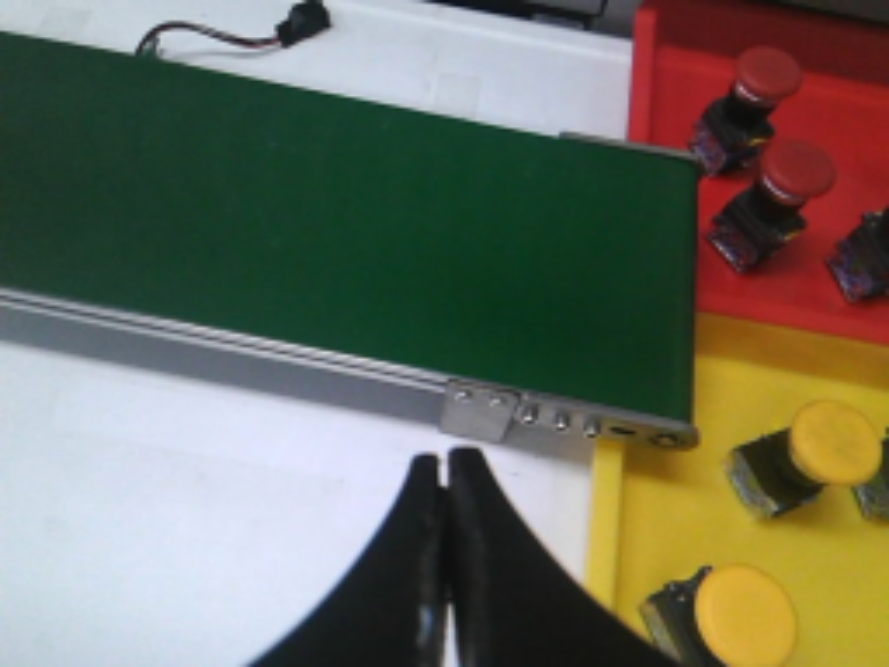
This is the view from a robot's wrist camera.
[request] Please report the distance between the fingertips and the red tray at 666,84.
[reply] I'd put it at 448 millimetres.
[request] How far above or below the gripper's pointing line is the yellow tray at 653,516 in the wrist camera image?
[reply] I'd say 143 millimetres down.
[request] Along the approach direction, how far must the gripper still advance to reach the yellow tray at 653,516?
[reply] The yellow tray at 653,516 is 188 millimetres ahead.
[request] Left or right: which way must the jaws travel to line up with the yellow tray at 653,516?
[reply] Pretty sure it's right.
